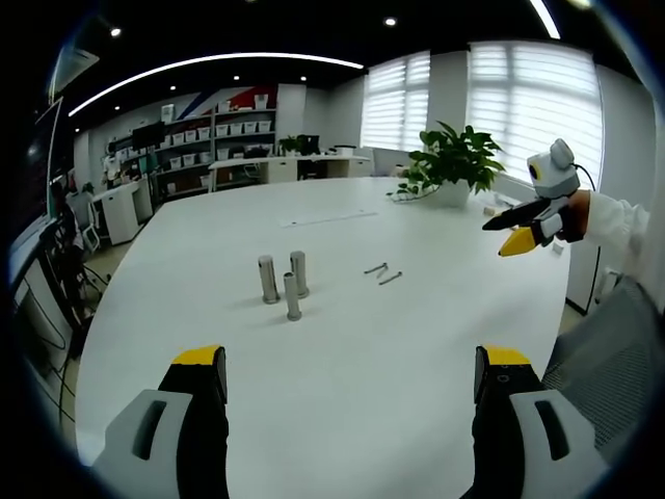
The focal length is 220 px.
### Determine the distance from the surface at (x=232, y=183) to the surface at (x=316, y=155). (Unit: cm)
222cm

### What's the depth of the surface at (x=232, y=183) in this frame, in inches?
162in

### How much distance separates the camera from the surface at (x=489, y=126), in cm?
185cm

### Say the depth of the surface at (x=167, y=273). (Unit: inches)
12in

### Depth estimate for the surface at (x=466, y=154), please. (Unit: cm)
70cm

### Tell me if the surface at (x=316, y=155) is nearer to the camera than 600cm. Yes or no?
Yes

